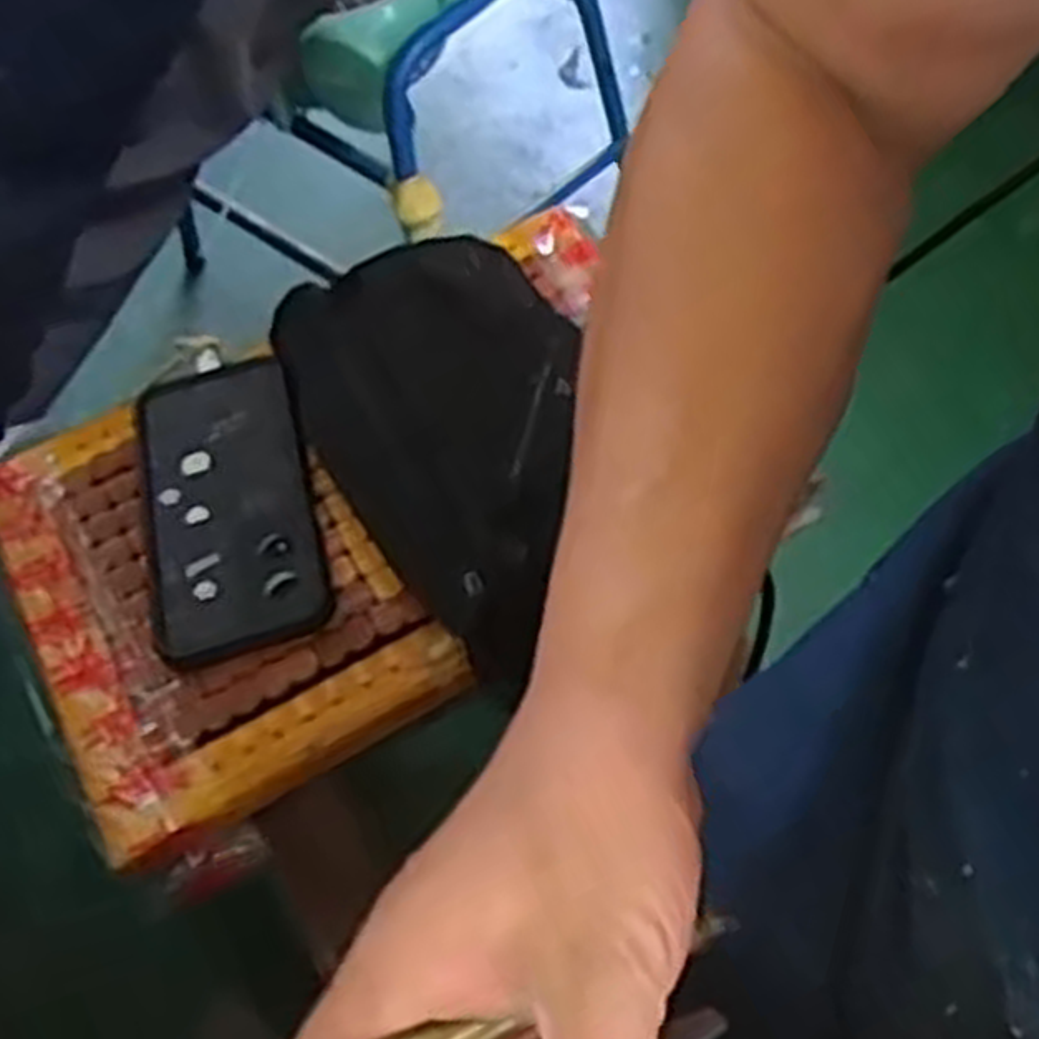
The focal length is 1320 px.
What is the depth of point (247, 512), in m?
0.63
